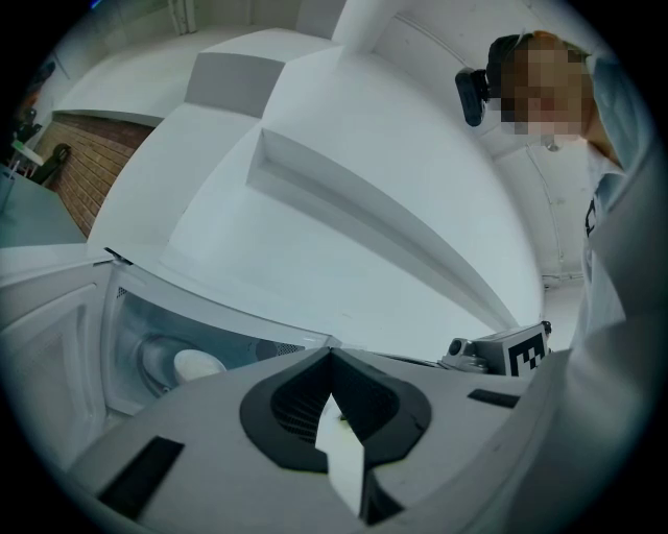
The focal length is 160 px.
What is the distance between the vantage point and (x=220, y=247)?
0.476m

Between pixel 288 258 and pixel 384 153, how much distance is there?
55.4 cm

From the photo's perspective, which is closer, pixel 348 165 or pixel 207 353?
pixel 207 353

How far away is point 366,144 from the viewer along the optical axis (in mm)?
507

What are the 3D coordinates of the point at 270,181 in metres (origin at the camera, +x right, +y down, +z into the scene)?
(-0.240, -0.329, 0.543)

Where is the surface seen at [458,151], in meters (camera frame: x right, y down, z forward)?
(0.864, -0.792, 0.761)

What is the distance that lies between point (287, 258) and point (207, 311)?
404mm

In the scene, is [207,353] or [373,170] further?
[373,170]

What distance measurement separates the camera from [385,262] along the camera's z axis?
2.192 feet

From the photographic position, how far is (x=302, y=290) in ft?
1.815

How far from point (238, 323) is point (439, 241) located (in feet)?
2.490

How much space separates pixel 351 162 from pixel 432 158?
521mm

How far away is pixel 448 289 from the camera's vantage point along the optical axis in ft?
2.611

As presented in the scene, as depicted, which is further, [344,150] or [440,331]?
[440,331]

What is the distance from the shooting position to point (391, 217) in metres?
0.623

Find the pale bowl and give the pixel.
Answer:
(192, 365)

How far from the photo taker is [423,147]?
62.1 cm

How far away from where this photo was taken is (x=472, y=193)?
0.734 metres
